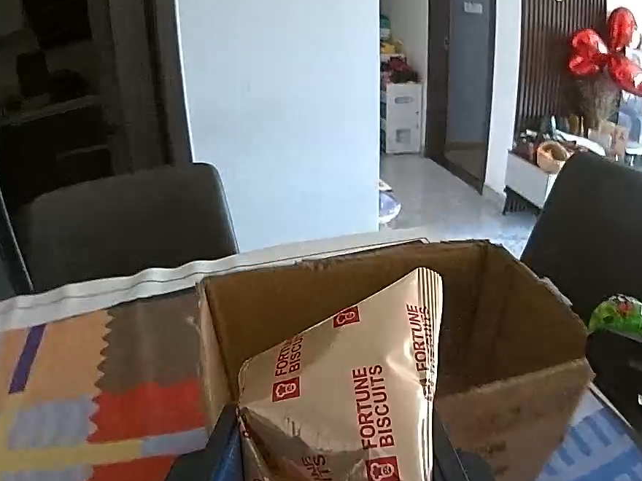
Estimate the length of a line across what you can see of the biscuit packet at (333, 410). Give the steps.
True size ≈ 4.5 cm
Endpoints: (240, 410), (431, 410)
Apparent size = 431 - 240 = 191 px
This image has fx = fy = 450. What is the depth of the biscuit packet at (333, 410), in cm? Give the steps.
Distance = focal length · true size / apparent size = 450 · 4.5 / 191 = 10.6 cm
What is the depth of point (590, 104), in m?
2.159
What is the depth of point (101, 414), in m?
0.400
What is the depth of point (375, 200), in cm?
152.7
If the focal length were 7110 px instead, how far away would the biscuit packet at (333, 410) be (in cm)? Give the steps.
Distance = focal length · true size / apparent size = 7110 · 4.5 / 191 = 167.5 cm
